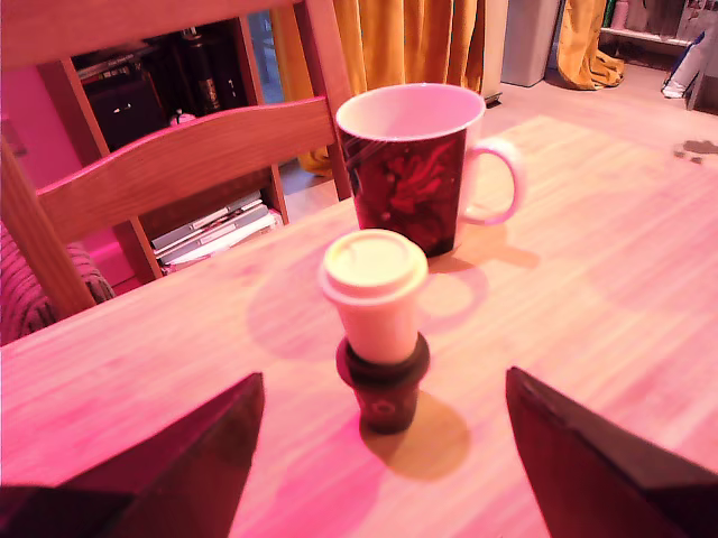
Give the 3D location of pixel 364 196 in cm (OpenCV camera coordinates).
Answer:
(0.1, -4.4, 28.6)

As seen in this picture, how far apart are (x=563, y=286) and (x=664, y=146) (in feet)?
6.526

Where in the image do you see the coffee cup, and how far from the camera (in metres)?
[411, 165], 0.259 metres

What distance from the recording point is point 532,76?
7.930ft

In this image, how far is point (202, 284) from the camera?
303 millimetres

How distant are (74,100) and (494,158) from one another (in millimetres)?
938

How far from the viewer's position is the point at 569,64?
2.393m

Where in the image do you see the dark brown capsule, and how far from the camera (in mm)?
[383,387], 182 mm

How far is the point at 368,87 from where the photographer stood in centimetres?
183.5

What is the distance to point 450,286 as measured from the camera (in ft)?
0.924

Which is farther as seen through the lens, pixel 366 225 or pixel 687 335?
pixel 366 225

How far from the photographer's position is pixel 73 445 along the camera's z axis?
222mm

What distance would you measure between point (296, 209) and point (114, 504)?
5.720ft

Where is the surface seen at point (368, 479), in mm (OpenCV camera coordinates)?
(2, 80, 197)

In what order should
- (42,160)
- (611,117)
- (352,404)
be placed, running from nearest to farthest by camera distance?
(352,404), (42,160), (611,117)

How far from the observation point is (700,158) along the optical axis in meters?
1.817

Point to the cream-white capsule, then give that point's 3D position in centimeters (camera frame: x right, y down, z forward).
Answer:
(375, 293), at (0.4, 0.6, 15.8)

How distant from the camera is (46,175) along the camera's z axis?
1.236 meters

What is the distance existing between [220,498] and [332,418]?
0.122m

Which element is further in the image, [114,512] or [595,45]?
[595,45]

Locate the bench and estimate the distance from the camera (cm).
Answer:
(606, 290), 26.7 cm
